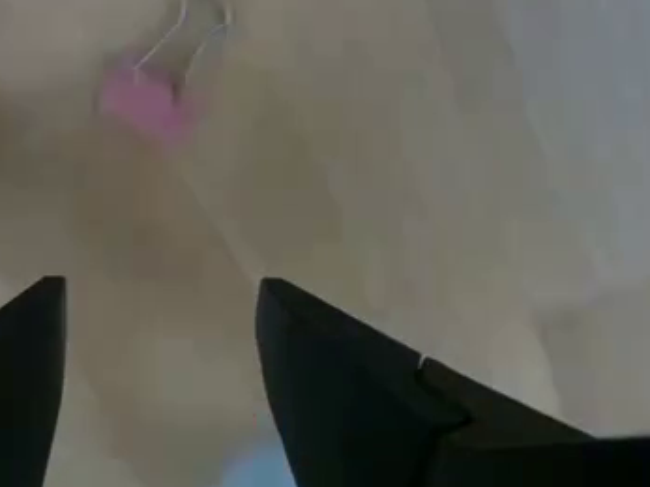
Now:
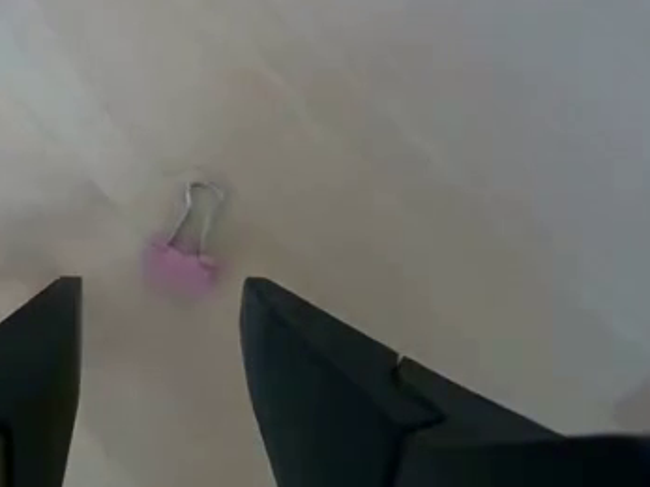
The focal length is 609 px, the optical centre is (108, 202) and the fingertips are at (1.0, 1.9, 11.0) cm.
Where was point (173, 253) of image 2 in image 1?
[142, 79]
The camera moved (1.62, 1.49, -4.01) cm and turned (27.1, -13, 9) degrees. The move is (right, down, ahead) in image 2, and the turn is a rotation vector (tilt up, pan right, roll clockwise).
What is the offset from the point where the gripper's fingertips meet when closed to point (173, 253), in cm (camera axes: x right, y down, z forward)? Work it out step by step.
Match in image 1: (142, 79)
Lens distortion: small
With the camera's turn undone = (142, 79) rotated by (-27.1, 13, -9) degrees = (291, 358)
Parallax in x = 291 − 173 = 118 px
Pixels from centre = 291 − 108 = 183 px
Depth = (focal length × move right − pixels from centre × move ahead) ÷ parallax = (609 × 1.62 − 183 × (-4.01)) ÷ 118 = (986.58 − (-733.83)) ÷ 118 = 1720.41 ÷ 118 = 14.6 cm
Right of the camera = (x − centre x) × depth ÷ focal length = (173 − 108) × 14.6 ÷ 609 = 1.6 cm
Down from the camera = (y − centre y) × depth ÷ focal length = (253 − 202) × 14.6 ÷ 609 = 1.2 cm
From the fingertips = (right, down, depth) − fingertips = (1.6, 1.2, 14.6) − (1.0, 1.9, 11.0) = (0.6, -0.7, 3.6) cm
Between the fingers? no
